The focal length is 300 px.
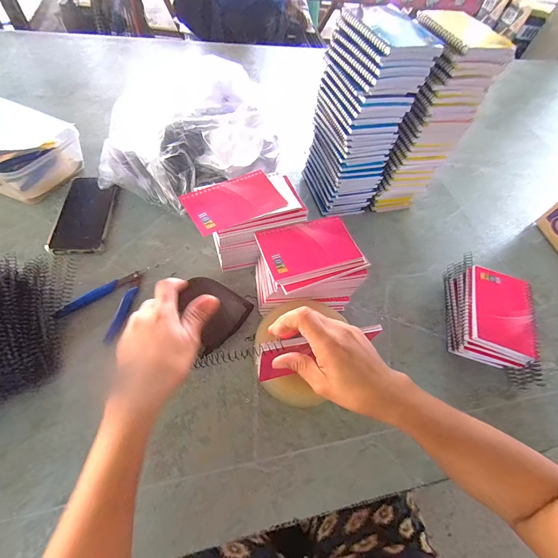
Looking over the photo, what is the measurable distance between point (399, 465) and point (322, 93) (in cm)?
56.2

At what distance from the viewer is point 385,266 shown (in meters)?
0.54

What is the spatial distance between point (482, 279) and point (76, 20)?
1819mm

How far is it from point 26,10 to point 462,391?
2643mm

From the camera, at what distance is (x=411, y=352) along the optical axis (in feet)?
1.51

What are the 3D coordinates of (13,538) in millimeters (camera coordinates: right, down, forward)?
(-261, 256, 296)

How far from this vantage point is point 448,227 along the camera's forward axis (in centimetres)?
62.4

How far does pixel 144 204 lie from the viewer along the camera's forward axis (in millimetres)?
545

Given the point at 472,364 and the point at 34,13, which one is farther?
the point at 34,13

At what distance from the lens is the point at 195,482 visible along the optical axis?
33.8 centimetres

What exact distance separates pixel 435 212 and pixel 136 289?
0.60m

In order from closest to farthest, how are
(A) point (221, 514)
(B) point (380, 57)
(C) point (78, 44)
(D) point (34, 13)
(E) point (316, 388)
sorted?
1. (E) point (316, 388)
2. (A) point (221, 514)
3. (B) point (380, 57)
4. (C) point (78, 44)
5. (D) point (34, 13)

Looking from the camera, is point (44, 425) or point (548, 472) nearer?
point (548, 472)

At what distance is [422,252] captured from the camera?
0.57 meters

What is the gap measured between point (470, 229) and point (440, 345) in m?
0.30

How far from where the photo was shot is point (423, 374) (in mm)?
447

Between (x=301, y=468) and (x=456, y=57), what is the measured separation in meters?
0.56

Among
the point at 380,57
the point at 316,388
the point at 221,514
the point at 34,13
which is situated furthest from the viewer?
the point at 34,13

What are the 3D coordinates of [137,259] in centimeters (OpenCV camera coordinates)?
(-23.0, -3.1, 48.7)

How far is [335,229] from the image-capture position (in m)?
0.43

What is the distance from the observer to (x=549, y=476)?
28.0 cm

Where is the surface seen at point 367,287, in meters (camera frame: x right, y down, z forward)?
(0.148, 0.014, 0.502)

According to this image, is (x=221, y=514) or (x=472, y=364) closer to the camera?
(x=221, y=514)
